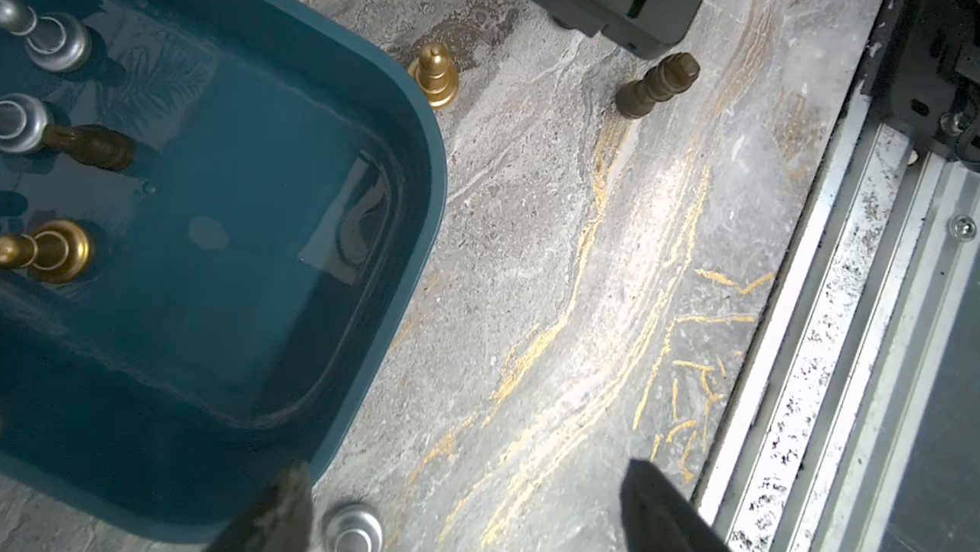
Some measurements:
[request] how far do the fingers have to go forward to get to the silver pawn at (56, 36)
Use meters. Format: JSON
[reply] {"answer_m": 0.158}
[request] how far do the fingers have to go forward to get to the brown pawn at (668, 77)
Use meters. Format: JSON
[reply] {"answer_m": 0.144}
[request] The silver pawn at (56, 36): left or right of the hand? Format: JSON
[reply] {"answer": "left"}
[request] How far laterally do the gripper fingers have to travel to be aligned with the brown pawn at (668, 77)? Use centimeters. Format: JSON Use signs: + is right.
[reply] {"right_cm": 8.0}
